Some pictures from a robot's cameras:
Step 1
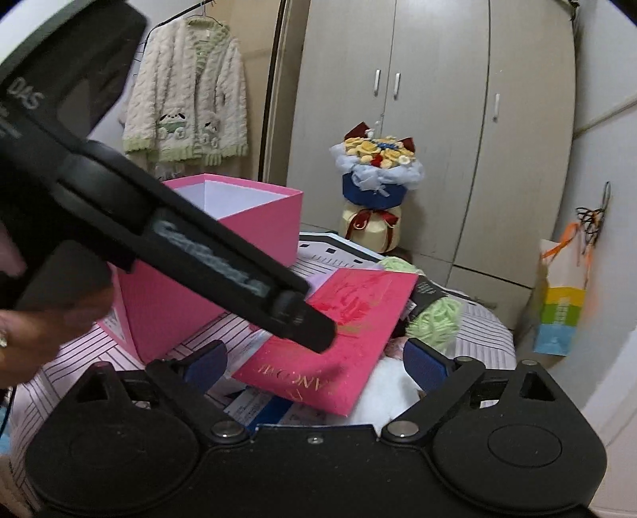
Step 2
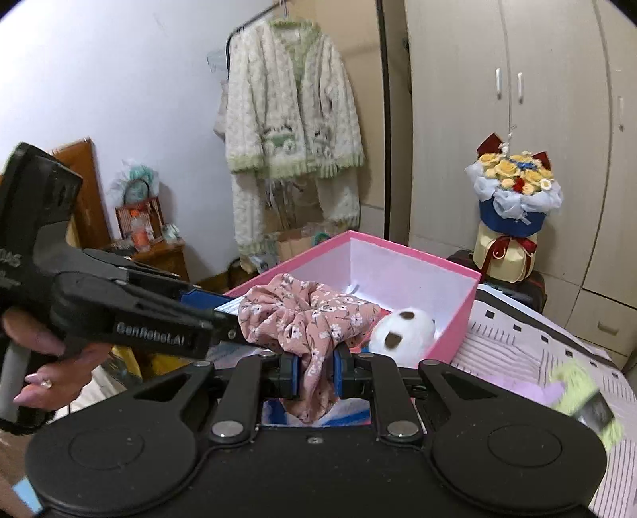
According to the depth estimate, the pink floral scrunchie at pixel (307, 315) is 13.4 centimetres from the camera.
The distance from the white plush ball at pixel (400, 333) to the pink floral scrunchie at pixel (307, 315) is 19.9 centimetres.
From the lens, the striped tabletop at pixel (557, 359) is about 31.5 centimetres away.
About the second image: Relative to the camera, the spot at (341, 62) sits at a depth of 96.2 centimetres.
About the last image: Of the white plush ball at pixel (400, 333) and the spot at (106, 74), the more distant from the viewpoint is the spot at (106, 74).
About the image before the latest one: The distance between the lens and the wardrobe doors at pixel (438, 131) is 85.5 centimetres.
